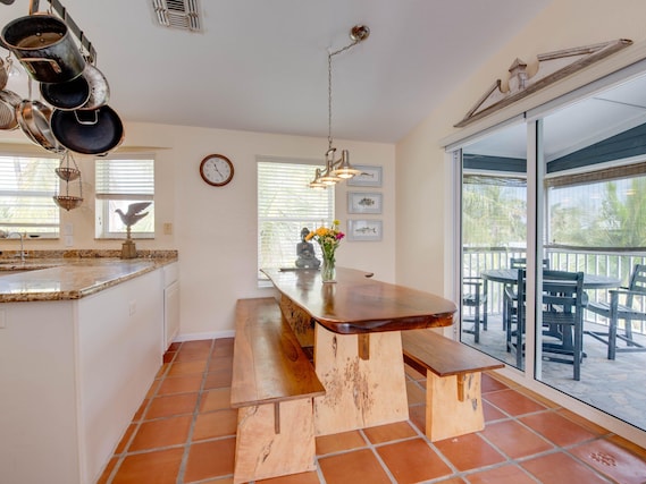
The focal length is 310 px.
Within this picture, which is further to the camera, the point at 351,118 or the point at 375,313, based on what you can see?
the point at 351,118

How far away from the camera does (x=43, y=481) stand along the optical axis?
135 cm

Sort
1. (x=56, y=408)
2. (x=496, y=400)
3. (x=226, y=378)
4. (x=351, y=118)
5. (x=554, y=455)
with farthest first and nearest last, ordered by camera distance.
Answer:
(x=351, y=118)
(x=226, y=378)
(x=496, y=400)
(x=554, y=455)
(x=56, y=408)

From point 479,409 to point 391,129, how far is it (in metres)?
3.02

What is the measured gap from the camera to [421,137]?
352cm

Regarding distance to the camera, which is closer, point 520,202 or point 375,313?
point 375,313

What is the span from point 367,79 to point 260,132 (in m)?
1.43

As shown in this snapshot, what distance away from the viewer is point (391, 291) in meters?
1.89

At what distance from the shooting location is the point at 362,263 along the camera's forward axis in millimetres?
4078

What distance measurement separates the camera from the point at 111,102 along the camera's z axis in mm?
3040

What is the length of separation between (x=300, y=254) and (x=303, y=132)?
151 centimetres

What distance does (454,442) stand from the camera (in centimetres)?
174

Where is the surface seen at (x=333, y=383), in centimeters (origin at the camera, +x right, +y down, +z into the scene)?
(7, 85, 187)

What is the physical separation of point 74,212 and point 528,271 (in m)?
4.36

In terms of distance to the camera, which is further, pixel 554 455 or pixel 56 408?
pixel 554 455

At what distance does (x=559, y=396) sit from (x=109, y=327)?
111 inches

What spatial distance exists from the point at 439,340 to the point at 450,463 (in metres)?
0.78

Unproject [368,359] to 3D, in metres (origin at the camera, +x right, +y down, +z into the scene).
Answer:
(0.28, 0.72, 1.90)

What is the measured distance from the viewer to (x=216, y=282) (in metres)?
3.62

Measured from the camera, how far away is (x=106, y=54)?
8.11ft

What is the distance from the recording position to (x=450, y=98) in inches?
119

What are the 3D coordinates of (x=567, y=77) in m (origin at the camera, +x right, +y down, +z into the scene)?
(1.53, -1.03, 1.89)

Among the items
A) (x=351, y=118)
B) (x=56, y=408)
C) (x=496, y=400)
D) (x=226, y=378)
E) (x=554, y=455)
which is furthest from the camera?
(x=351, y=118)
